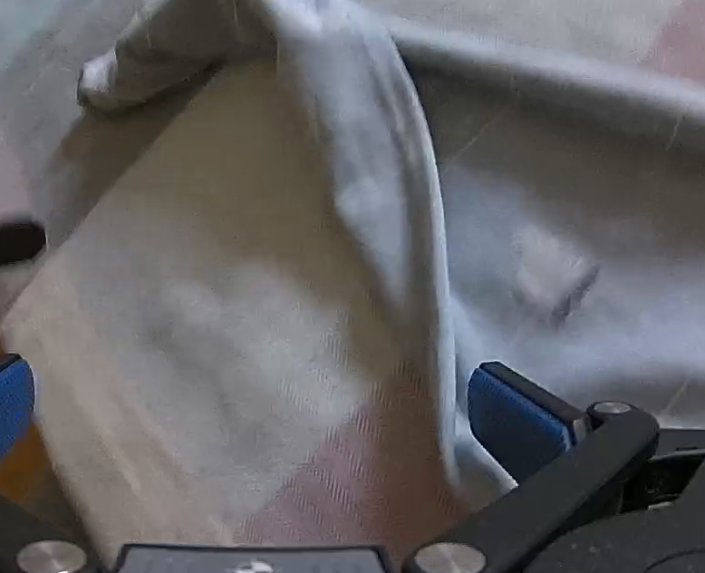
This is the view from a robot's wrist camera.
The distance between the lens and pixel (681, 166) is 16.6cm.
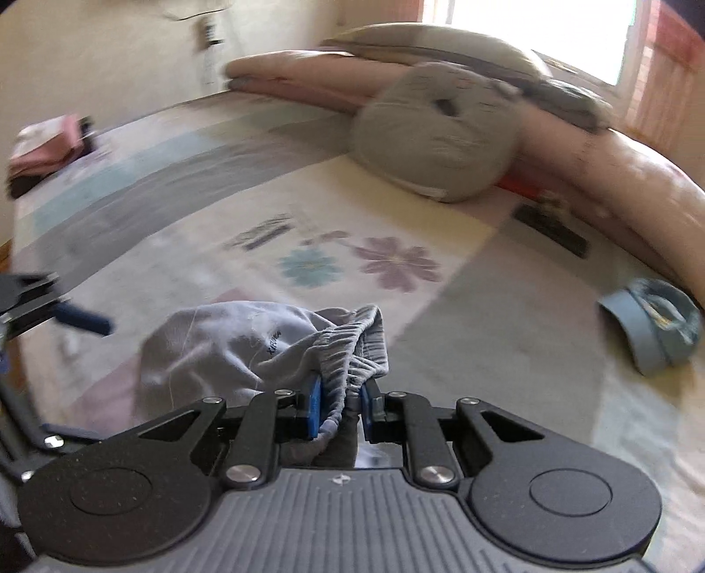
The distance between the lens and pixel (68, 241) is 39.6cm.
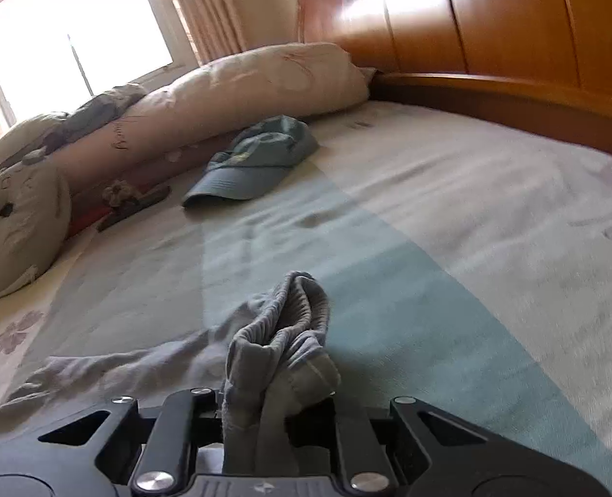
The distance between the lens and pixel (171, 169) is 77.3cm.
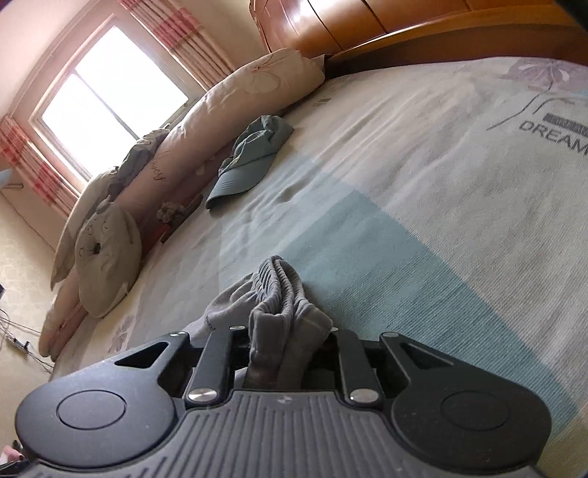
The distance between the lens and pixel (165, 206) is 67.8cm.
